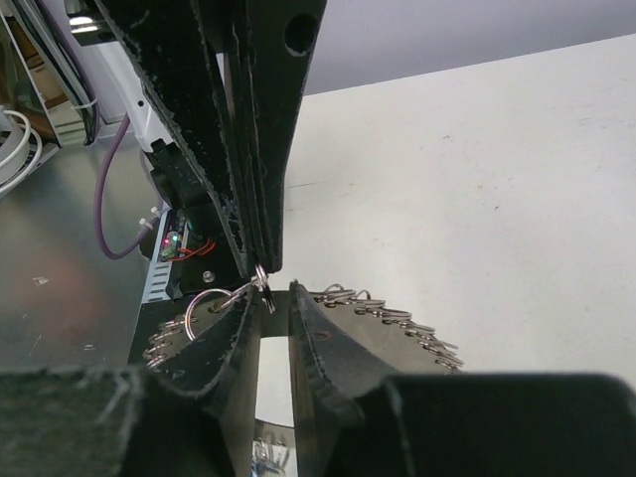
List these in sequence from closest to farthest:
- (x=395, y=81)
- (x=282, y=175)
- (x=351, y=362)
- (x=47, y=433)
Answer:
(x=47, y=433) → (x=351, y=362) → (x=282, y=175) → (x=395, y=81)

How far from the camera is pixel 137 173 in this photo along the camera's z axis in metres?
0.622

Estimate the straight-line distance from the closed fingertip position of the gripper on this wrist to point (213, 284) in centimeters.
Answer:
32.9

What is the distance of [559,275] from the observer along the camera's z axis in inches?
16.35

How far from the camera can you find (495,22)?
67.6cm

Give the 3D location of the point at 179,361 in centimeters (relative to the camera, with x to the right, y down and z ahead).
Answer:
(-2.7, 2.4, 8.0)

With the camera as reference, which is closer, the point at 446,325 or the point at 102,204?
the point at 446,325

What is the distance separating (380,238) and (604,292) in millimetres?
205

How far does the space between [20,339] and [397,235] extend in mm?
440

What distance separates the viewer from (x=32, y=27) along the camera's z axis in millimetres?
611

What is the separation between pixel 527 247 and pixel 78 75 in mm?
702

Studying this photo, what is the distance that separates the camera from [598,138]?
0.523 metres

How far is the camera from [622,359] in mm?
361

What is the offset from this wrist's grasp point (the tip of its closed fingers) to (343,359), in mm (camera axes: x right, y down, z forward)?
(20, 4, -66)

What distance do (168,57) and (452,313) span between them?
36.8 cm

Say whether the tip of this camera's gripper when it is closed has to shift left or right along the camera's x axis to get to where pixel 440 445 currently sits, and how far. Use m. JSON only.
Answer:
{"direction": "right", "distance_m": 0.024}

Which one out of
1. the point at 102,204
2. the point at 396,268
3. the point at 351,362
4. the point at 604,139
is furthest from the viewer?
the point at 102,204

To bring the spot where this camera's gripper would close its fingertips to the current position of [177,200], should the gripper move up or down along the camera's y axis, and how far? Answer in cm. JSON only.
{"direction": "up", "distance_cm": 6.0}

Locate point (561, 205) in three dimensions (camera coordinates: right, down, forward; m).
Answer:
(0.252, -0.034, 0.468)

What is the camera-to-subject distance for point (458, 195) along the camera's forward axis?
0.499 m

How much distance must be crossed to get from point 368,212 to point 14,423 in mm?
481

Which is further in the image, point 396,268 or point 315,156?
point 315,156

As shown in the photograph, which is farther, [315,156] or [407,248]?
[315,156]

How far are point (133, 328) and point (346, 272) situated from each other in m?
0.235

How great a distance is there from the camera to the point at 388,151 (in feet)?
1.854

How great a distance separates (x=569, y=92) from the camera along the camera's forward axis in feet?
1.924

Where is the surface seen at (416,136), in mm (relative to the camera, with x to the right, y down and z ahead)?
(128, -133, 576)
